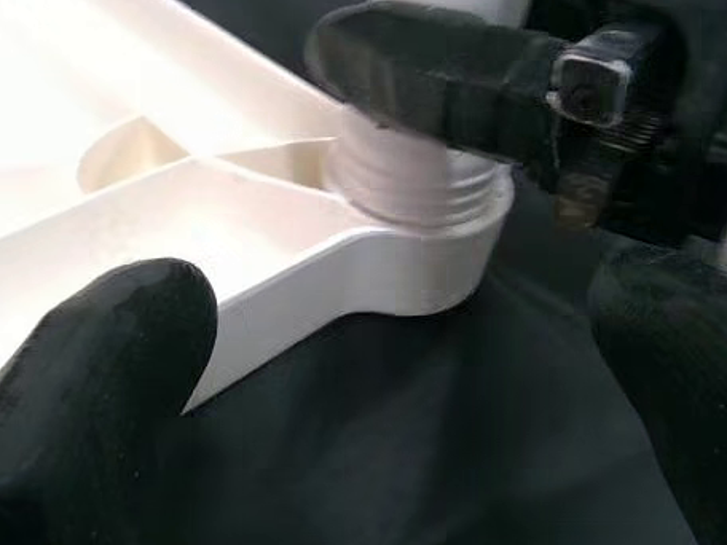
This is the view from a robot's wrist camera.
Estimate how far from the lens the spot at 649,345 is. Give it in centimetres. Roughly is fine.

8

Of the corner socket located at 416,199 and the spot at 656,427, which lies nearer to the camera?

spot at 656,427

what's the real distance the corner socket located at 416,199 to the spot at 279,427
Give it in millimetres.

63

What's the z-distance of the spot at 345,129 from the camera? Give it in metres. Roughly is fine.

0.16

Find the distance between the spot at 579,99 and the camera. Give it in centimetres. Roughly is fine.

10

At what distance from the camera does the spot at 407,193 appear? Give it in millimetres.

156

